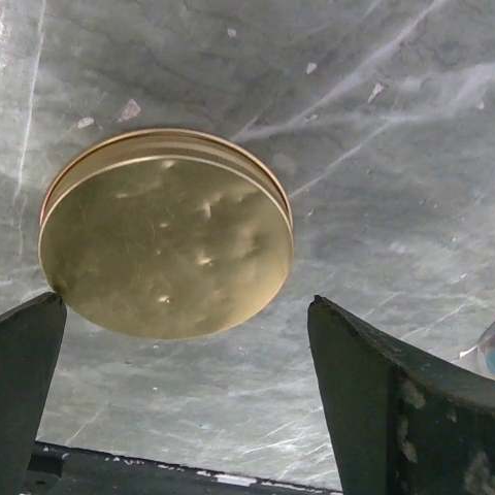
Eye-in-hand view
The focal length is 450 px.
the gold lid at (168,224) real width: 76 mm
the gold lid at (168,224) depth (from camera): 132 mm
